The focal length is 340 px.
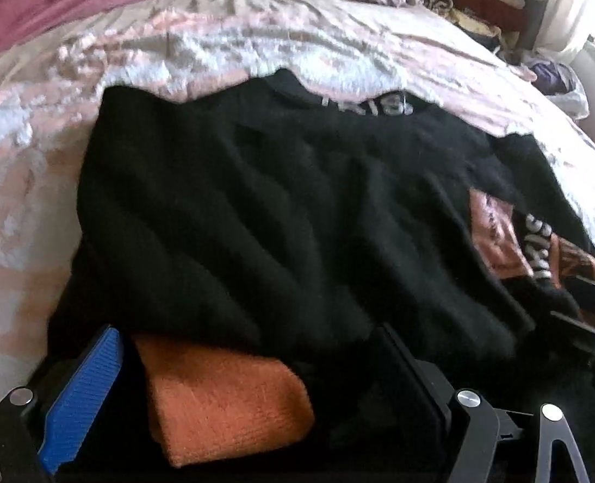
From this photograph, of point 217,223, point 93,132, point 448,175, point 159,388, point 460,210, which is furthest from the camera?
point 448,175

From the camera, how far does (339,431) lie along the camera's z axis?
0.099 m

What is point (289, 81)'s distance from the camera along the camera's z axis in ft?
0.810

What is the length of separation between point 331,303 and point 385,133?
0.512 ft

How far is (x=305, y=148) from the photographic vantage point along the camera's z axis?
0.196 meters

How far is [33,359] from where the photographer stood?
0.352ft

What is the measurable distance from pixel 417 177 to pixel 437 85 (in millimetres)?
250

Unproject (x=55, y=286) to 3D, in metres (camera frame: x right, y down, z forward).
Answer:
(-0.117, 0.022, 0.132)

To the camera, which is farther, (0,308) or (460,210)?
(460,210)

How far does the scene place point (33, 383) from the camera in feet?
0.328

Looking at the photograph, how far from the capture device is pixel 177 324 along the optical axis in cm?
10.6

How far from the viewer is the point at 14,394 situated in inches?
2.17

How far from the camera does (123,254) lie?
116 mm

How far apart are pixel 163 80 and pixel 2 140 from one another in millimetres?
159

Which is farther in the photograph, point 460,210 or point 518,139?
point 518,139

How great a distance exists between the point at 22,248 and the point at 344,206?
0.178 meters

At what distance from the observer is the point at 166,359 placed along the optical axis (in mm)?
103

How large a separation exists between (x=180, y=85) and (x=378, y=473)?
0.957 ft

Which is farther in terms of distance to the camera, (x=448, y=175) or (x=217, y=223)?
(x=448, y=175)

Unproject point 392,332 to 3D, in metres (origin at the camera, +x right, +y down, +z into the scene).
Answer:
(0.032, 0.030, 0.106)

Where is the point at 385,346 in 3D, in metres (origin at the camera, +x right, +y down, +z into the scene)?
(0.029, 0.033, 0.102)

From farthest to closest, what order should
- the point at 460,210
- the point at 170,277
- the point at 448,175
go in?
the point at 448,175 > the point at 460,210 > the point at 170,277

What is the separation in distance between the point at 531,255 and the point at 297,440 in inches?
7.09
